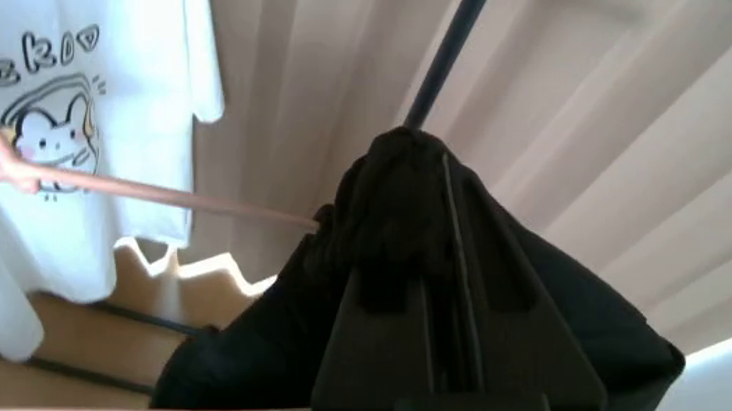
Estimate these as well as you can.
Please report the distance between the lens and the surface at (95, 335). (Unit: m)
1.158 m
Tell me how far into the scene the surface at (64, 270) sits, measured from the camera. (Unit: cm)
80.9 cm
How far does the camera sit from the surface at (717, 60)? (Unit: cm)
61.5 cm
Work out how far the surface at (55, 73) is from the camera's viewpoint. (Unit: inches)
21.3 in
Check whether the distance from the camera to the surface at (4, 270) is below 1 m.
yes
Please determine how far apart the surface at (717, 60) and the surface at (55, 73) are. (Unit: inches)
34.3 in
